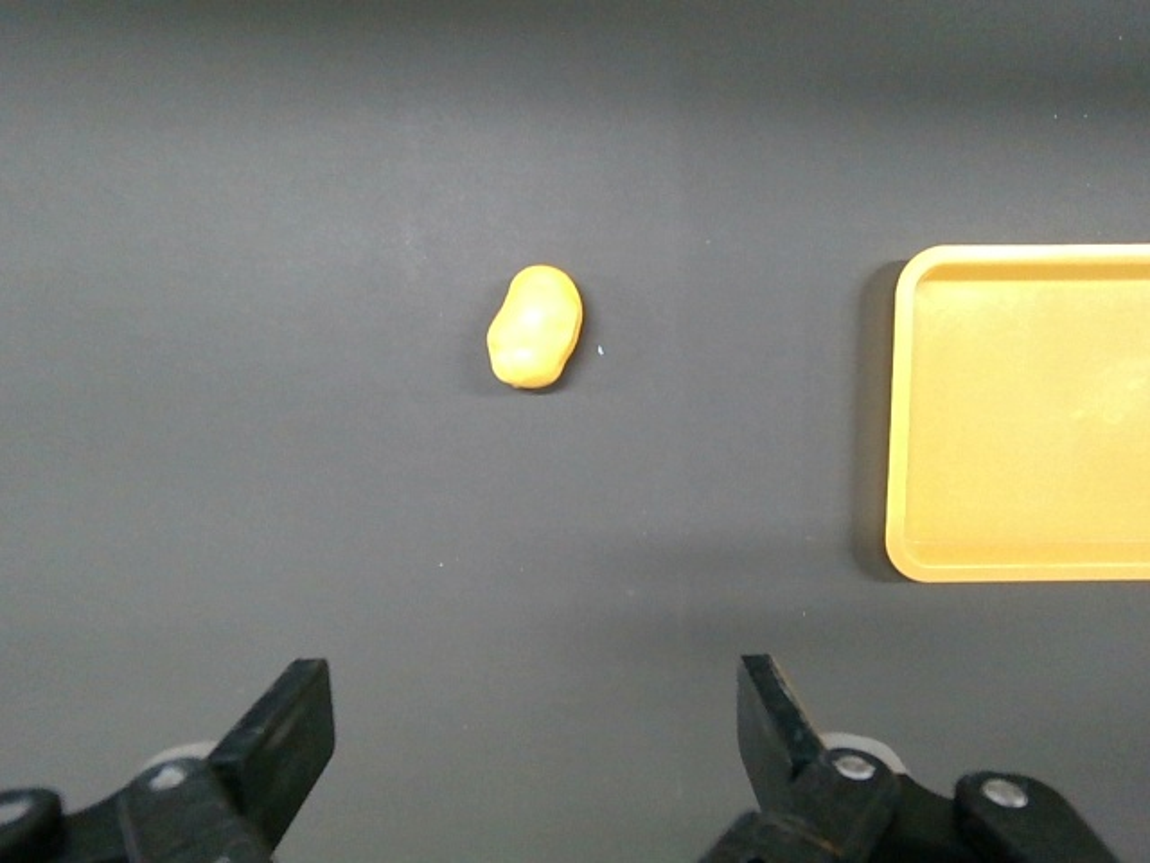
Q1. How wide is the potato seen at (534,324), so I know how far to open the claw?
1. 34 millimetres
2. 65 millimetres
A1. 2. 65 millimetres

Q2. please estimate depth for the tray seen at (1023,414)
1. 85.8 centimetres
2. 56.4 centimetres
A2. 2. 56.4 centimetres

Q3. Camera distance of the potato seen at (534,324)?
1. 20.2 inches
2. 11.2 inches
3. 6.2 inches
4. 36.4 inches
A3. 1. 20.2 inches

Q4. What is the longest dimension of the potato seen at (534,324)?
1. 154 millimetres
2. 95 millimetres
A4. 2. 95 millimetres

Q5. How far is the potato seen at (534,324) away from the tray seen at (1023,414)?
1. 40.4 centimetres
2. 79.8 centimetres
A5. 1. 40.4 centimetres

